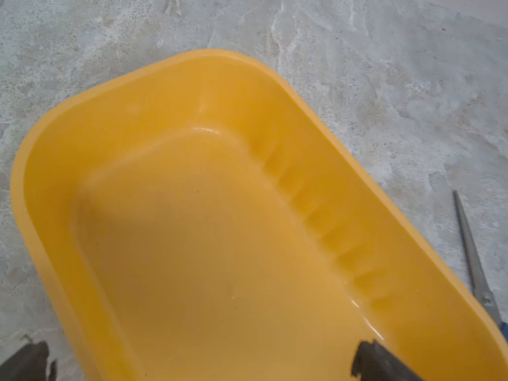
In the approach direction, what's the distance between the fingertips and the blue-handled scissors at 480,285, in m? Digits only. 0.106
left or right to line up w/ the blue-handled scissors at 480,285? right
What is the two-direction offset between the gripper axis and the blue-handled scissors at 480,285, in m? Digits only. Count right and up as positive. (0.190, -0.082)
